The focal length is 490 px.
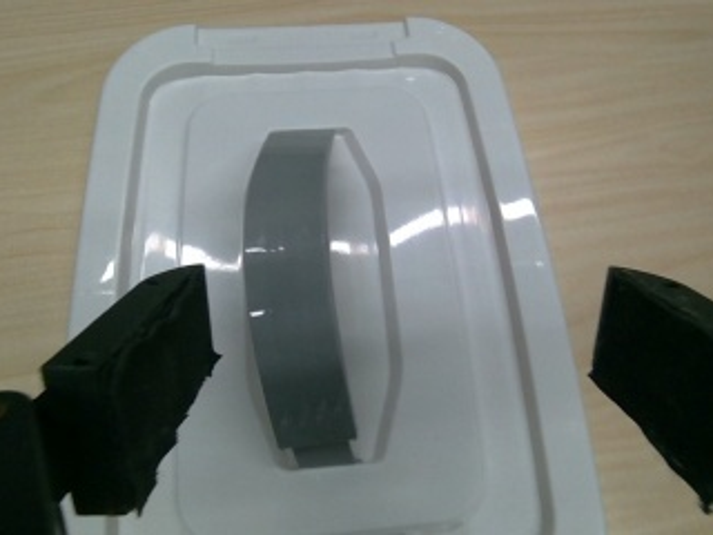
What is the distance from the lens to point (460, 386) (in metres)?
0.172

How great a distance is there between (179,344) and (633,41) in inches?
9.97

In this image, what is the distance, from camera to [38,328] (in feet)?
0.571

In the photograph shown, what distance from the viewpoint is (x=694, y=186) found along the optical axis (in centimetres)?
20.4

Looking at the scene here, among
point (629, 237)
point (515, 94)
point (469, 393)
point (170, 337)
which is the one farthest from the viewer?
point (515, 94)

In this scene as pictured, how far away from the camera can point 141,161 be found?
196mm

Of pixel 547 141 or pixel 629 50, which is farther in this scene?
pixel 629 50

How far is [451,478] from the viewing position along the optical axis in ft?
0.528

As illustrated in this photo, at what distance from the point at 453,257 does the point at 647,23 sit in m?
0.165

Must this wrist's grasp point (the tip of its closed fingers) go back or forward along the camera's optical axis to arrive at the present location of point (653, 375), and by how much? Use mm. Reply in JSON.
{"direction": "back", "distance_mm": 34}

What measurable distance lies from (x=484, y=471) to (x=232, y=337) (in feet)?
0.321

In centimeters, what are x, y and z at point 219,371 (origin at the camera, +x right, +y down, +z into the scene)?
(-4.7, 3.6, 16.7)

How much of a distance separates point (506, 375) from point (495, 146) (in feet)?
0.300

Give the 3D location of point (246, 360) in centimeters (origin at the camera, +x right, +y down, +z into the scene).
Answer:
(-3.8, 3.2, 16.6)

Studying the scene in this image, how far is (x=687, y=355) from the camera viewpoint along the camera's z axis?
72 mm

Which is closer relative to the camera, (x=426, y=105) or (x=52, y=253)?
(x=52, y=253)

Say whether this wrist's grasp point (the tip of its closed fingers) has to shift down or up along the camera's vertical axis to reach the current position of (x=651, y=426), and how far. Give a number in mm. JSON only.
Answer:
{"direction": "down", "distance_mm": 19}

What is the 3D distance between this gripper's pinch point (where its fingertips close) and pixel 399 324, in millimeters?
67

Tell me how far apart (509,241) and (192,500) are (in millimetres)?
142

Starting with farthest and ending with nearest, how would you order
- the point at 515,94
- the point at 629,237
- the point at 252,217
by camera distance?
the point at 515,94, the point at 629,237, the point at 252,217

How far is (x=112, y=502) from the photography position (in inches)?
2.69

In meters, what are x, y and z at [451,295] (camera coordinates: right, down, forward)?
(0.036, 0.011, 0.183)

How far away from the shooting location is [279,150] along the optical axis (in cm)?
16.5

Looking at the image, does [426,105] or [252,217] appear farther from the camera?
[426,105]

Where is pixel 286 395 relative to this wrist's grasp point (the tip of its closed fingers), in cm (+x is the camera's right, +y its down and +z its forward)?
(-3.0, 2.8, 2.1)

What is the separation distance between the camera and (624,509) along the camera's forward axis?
16.0 cm

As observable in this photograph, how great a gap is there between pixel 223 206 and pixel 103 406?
136mm
